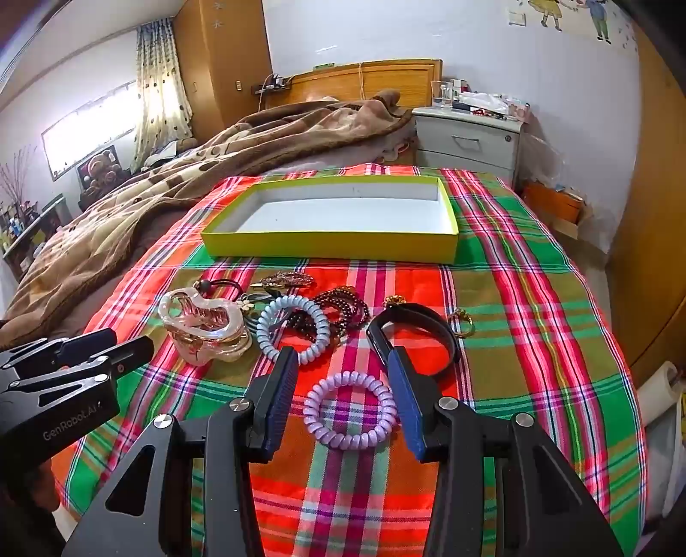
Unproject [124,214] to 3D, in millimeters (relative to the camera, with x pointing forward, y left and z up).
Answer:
(623, 709, 241)

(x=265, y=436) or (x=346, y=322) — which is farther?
(x=346, y=322)

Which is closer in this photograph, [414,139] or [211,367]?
[211,367]

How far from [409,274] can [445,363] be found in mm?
93

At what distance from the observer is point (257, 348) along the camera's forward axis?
0.188m

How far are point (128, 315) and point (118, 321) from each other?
17mm

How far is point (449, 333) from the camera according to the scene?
0.527ft

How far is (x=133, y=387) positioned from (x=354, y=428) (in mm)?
187

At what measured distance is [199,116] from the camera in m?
1.758

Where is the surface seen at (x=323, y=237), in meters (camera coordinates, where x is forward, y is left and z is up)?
(0.241, 0.016, 0.046)

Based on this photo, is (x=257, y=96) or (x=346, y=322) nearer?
(x=346, y=322)

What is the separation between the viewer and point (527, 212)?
299mm

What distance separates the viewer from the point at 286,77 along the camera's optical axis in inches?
59.36

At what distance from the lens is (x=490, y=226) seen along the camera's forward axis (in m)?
0.273

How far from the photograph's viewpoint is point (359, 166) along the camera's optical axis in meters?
0.445

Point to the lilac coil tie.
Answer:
[350,411]

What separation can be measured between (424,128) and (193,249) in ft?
2.916

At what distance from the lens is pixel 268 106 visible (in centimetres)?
175.0
